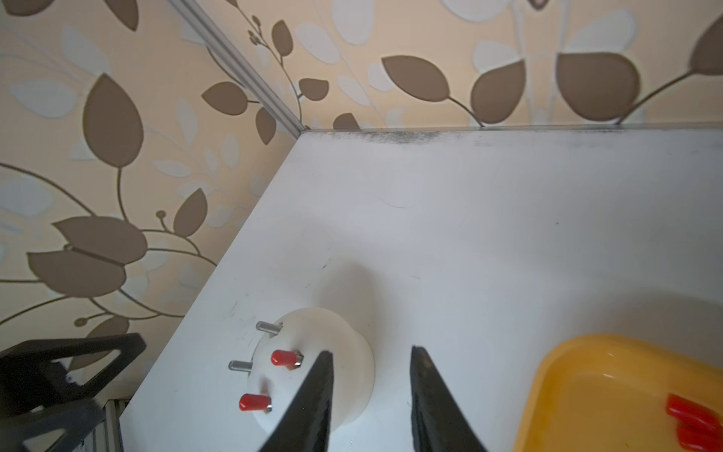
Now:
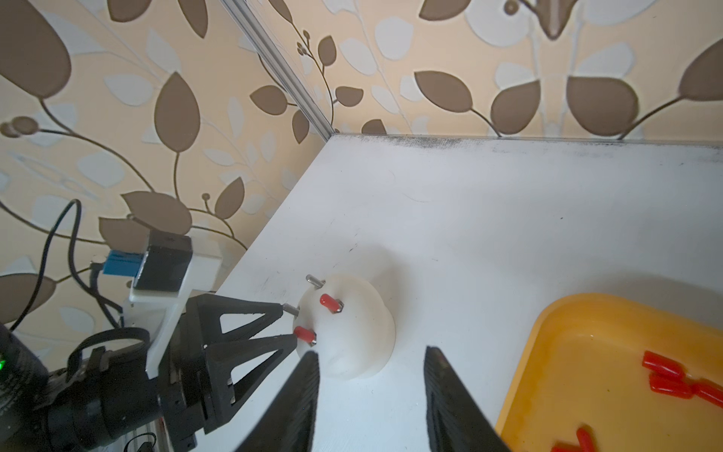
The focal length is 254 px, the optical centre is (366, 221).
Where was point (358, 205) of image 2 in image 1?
[331, 213]
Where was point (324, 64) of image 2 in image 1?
[282, 54]
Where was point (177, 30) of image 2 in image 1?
[99, 23]
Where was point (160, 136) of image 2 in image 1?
[94, 151]
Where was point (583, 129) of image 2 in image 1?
[575, 114]
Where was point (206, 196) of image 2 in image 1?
[161, 213]
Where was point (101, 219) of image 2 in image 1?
[30, 255]
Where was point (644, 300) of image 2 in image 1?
[661, 324]
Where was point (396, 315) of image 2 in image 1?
[376, 346]
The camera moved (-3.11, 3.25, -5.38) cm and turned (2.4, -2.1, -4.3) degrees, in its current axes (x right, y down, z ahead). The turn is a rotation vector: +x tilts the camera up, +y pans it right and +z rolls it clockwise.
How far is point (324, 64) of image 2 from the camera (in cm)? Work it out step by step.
In image 1: (282, 54)
Lens distortion: small, but non-square pixels can throw off triangulation
Estimated depth ≈ 57.2 cm
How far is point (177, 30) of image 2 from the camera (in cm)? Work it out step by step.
In image 1: (99, 23)
Lens distortion: small, but non-square pixels can throw off triangulation
Estimated depth ≈ 51.7 cm
